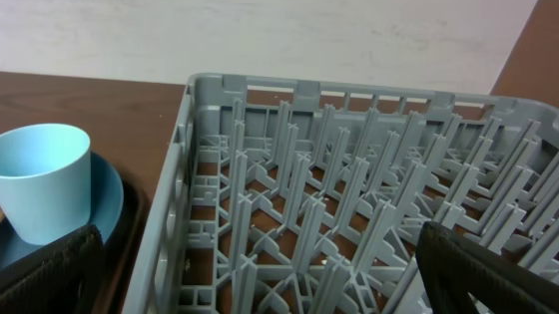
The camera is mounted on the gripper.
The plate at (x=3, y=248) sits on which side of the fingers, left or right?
Left, I think.

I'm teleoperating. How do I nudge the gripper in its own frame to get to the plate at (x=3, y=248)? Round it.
In the gripper frame, the offset from the fingertips to the plate at (x=3, y=248) is 21 cm to the left, 13 cm down and 13 cm forward.

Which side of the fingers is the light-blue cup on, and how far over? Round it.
Roughly 19 cm to the left for the light-blue cup.

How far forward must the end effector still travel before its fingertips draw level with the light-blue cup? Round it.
17 cm along the approach axis.

